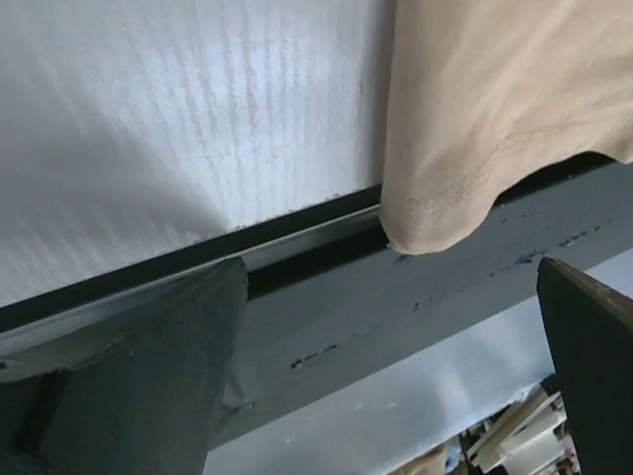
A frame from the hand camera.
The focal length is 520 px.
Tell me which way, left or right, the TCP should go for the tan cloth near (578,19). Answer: right
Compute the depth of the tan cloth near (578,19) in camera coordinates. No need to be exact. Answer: 15 centimeters
